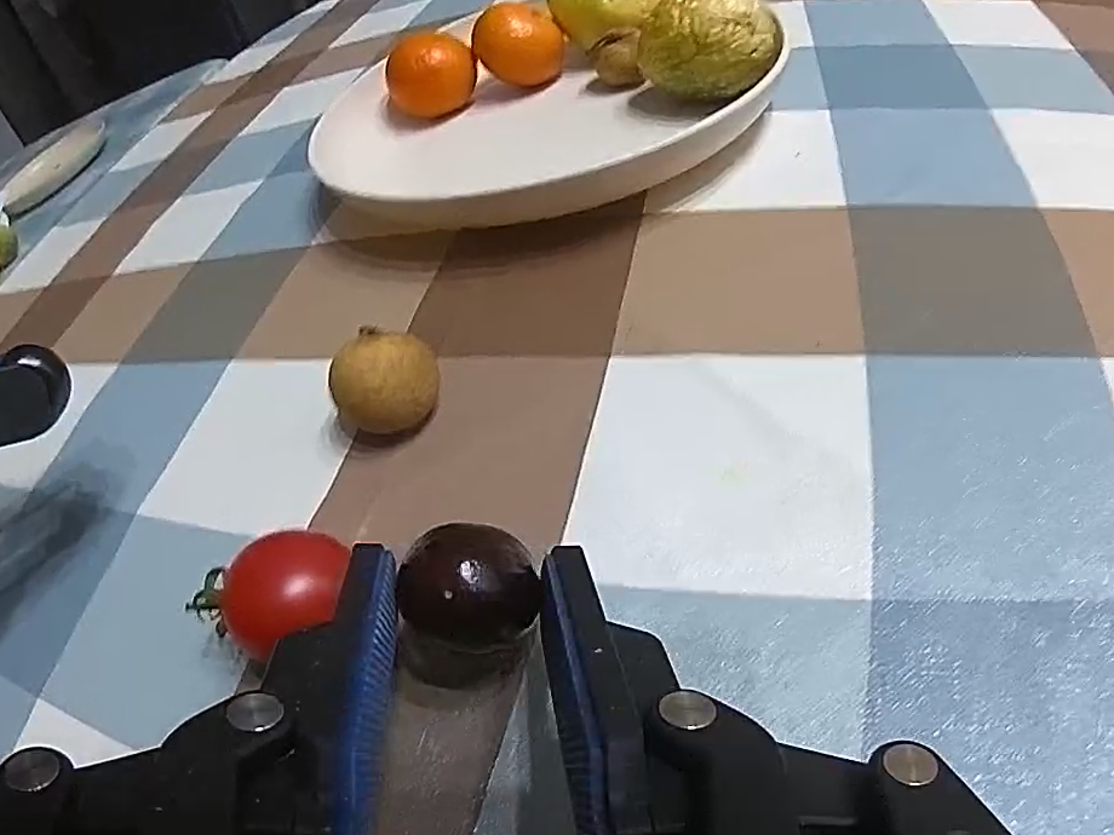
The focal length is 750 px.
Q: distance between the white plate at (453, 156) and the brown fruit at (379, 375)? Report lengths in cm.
14.4 cm
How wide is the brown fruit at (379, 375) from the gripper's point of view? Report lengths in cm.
2.9 cm
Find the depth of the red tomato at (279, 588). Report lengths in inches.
5.6 in
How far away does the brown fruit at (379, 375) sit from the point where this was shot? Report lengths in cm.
18.7 cm
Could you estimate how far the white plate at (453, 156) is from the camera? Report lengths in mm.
297 mm
